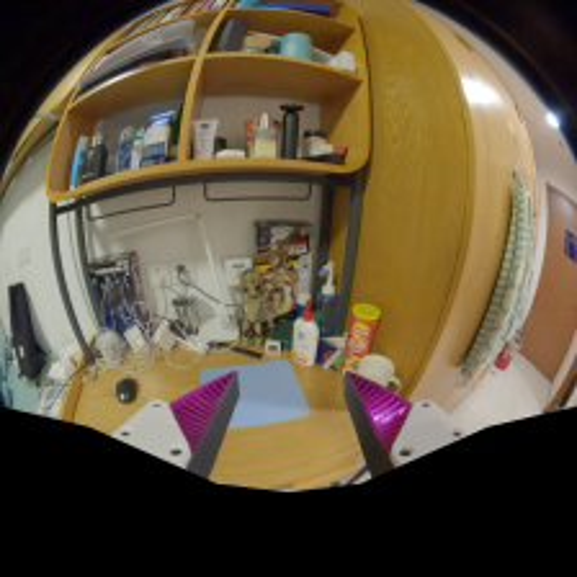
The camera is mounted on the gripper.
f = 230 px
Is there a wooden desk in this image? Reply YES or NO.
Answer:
YES
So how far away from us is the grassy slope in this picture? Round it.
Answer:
not found
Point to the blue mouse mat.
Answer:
(258, 397)
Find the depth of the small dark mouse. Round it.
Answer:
44 centimetres
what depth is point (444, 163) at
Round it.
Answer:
29 centimetres
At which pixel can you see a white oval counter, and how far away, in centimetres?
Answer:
no white oval counter visible
